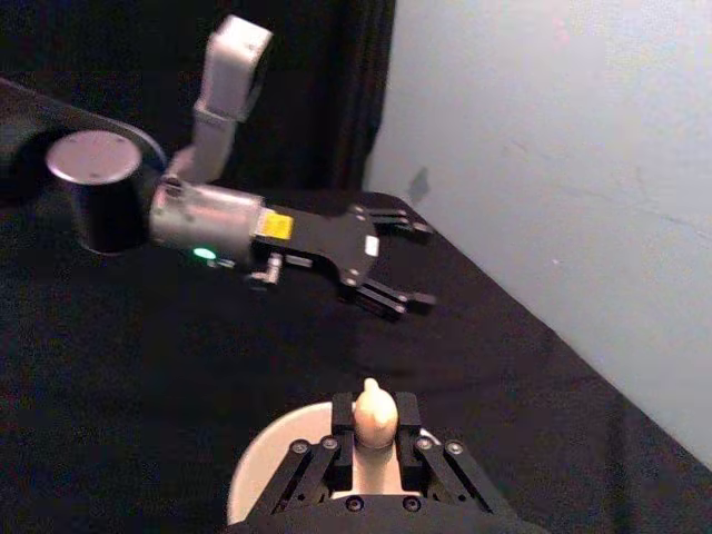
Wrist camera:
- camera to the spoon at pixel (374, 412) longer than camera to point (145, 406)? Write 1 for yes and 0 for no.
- 0
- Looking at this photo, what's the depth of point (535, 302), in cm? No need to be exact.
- around 56 cm
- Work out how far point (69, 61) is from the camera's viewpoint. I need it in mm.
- around 718 mm
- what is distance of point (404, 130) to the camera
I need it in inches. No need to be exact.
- around 33 in
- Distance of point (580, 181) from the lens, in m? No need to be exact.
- around 0.49 m
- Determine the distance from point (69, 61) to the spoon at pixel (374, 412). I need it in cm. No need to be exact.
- around 84 cm
